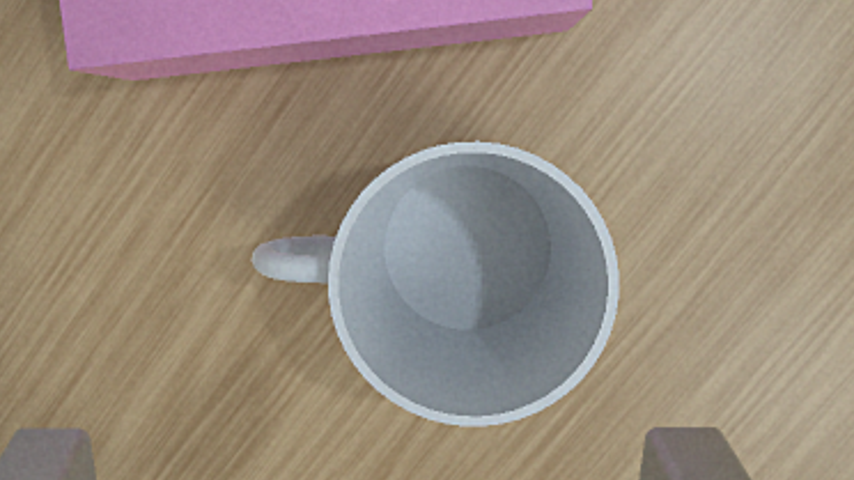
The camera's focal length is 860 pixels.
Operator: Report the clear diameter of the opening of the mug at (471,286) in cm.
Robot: 9.0 cm
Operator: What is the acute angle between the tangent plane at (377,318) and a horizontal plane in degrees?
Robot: 85 deg
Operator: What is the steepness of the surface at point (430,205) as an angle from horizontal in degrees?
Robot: 0 deg
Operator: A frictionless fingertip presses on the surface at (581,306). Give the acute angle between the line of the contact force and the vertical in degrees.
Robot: 86 deg
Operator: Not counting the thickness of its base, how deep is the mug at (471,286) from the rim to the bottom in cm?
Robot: 9.4 cm
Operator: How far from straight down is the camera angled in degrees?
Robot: 7 deg
